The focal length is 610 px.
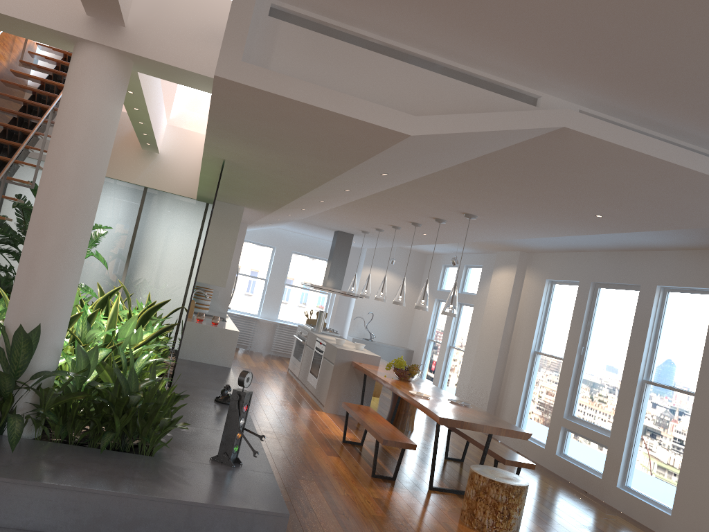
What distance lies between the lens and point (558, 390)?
7.60m

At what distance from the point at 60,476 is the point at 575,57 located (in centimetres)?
302

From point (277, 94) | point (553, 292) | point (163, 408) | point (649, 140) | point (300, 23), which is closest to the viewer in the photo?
point (277, 94)

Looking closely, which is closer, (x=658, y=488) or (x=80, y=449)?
(x=80, y=449)

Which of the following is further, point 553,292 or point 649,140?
point 553,292

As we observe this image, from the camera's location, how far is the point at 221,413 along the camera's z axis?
16.1 feet

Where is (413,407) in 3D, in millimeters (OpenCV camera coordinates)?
(760, 1818, 7883)

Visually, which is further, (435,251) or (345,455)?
(435,251)

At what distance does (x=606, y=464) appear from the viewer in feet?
21.4

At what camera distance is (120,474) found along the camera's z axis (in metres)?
3.12

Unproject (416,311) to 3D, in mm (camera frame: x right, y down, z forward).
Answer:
(1279, 936, 12674)

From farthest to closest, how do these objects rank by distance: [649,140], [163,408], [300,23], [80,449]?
[163,408], [80,449], [649,140], [300,23]

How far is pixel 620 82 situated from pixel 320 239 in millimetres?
10205

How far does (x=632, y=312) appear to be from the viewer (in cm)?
679

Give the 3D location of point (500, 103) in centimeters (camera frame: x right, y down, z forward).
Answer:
(71, -79, 298)

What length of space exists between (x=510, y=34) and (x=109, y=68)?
224 cm

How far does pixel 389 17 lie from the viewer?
262 cm

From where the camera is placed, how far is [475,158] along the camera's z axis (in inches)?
151

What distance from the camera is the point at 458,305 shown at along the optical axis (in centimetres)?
1096

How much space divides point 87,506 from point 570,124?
9.52ft

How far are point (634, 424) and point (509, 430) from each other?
1942 mm

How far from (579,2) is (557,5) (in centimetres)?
8

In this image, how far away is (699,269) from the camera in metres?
5.94
